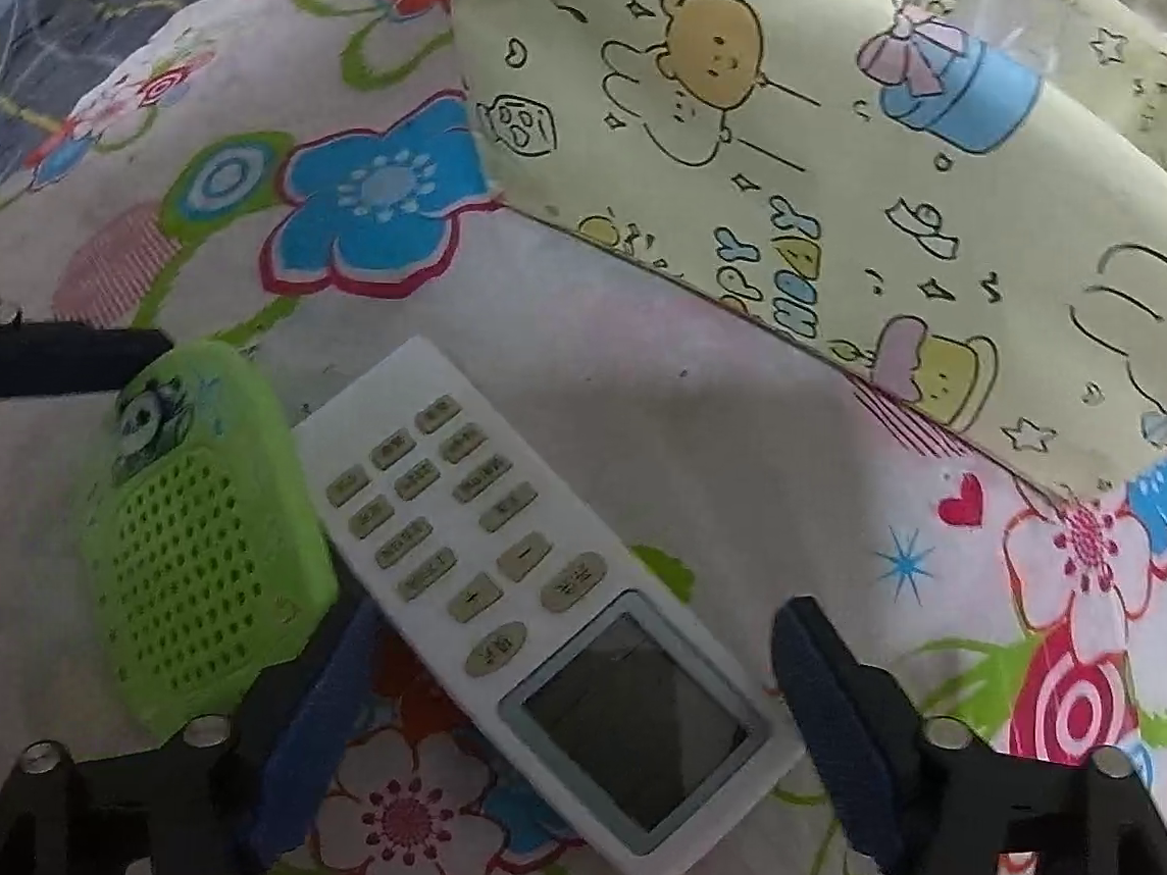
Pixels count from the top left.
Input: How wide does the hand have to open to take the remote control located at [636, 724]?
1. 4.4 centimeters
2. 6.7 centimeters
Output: 1.
